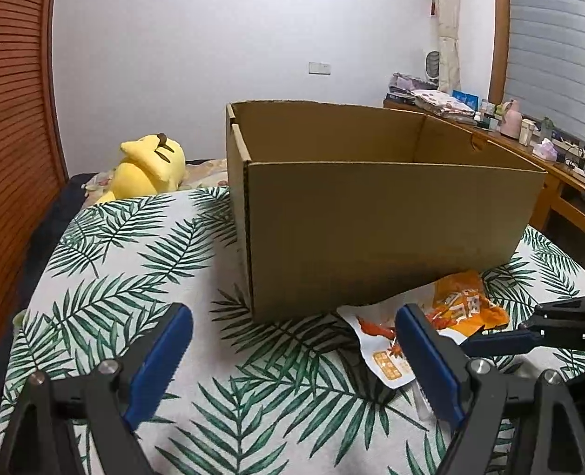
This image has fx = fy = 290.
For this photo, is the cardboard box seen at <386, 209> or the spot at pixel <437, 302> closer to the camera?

cardboard box seen at <386, 209>

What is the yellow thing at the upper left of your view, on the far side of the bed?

It looks like a yellow plush toy.

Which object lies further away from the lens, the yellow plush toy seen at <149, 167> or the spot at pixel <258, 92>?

spot at pixel <258, 92>

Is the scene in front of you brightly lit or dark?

The scene is brightly and fairly evenly lit.

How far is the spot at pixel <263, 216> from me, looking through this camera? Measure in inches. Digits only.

6.0

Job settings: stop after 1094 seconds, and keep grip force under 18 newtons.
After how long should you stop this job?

I should stop after 1094 seconds.

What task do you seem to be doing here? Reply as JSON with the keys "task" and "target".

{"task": "picking up a package, possibly to put it in the box", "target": "orange and white plastic package"}

